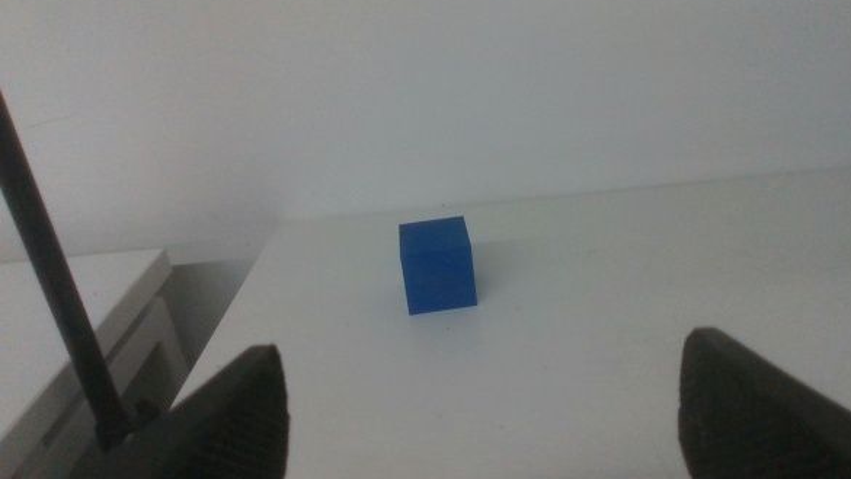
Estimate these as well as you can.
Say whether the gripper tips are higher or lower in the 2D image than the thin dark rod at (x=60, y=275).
Lower
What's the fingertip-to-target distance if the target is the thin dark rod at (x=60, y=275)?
Around 16.1 inches
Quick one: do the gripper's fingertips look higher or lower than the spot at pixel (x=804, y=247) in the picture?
Lower
